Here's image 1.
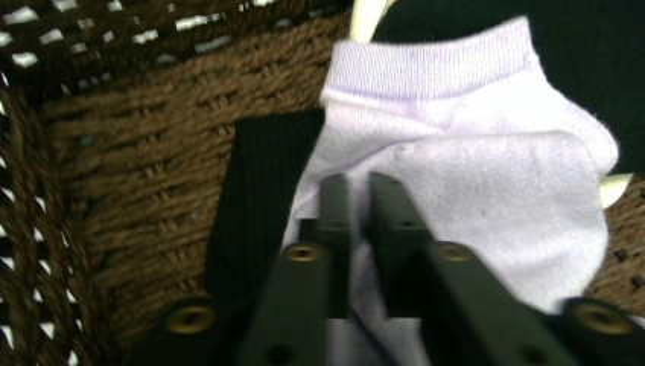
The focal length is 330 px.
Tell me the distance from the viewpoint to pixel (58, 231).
Approximately 10.6 centimetres.
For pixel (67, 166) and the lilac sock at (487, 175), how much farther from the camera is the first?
Approximately 3.6 centimetres.
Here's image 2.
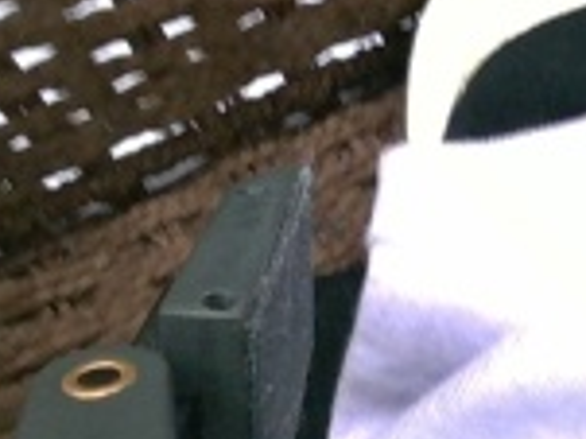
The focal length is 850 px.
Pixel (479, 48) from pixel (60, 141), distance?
Approximately 9.2 centimetres.
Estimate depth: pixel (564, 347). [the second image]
Approximately 12.7 centimetres.
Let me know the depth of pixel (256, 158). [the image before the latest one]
Approximately 12.0 centimetres.
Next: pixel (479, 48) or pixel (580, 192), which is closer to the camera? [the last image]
Pixel (580, 192).
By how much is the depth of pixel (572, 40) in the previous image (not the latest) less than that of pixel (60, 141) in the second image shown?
7.0 centimetres.
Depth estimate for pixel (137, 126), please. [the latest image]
Approximately 19.1 centimetres.
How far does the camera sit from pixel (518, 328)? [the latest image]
Approximately 13.6 centimetres.
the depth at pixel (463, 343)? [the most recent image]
Approximately 14.2 centimetres.
